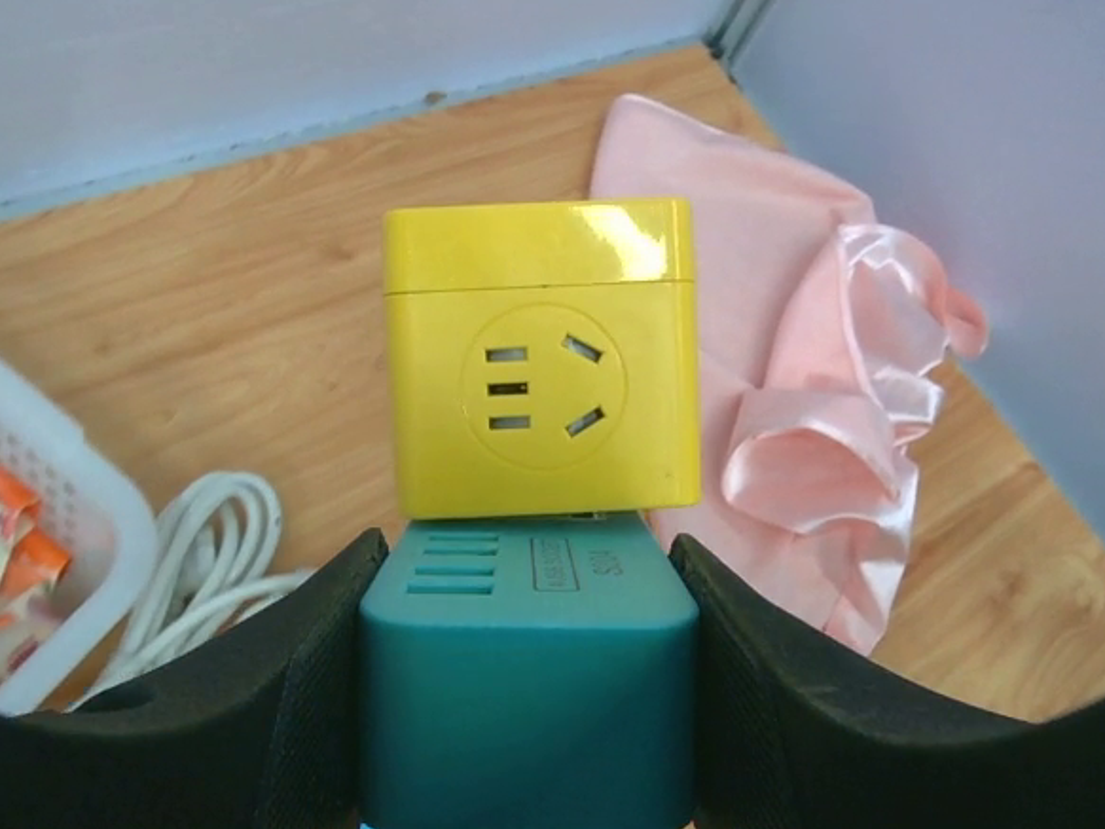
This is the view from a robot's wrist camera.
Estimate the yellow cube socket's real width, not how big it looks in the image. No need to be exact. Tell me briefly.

About 0.05 m across.

